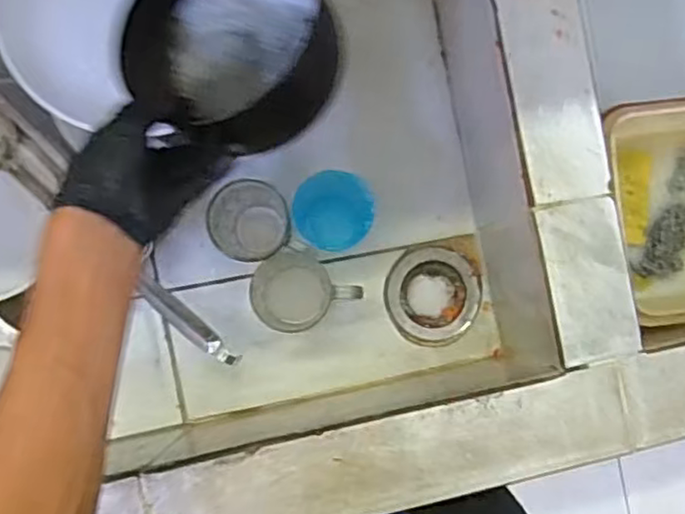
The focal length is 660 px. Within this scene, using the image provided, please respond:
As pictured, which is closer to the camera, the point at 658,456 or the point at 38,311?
the point at 38,311

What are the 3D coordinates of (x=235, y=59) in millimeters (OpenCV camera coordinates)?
(-86, -163, 579)

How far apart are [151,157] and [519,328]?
43.6 centimetres

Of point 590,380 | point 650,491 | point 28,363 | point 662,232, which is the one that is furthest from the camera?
point 650,491

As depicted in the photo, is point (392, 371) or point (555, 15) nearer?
point (555, 15)

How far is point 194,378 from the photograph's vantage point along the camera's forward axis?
2.481 feet

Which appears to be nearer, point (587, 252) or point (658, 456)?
point (587, 252)

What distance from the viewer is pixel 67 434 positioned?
39.3cm

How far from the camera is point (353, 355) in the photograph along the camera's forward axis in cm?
75.7

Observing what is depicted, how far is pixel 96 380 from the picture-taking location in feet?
1.356

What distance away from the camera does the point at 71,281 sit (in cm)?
41.7

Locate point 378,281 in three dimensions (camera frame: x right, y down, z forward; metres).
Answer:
(0.043, 0.028, 0.761)

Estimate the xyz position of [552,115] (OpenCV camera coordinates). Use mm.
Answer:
(181, -122, 559)

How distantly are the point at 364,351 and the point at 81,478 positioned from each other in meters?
0.402

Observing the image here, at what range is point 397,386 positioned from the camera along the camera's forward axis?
0.737 meters

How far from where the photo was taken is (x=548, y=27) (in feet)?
1.855

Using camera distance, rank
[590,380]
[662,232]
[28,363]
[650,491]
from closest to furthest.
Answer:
[28,363]
[590,380]
[662,232]
[650,491]

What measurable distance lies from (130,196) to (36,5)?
32.0cm

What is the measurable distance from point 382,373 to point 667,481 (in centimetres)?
111.9

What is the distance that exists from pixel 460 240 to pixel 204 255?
11.60 inches

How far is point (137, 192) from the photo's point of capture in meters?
0.457

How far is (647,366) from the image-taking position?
0.553m

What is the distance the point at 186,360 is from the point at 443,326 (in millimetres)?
290
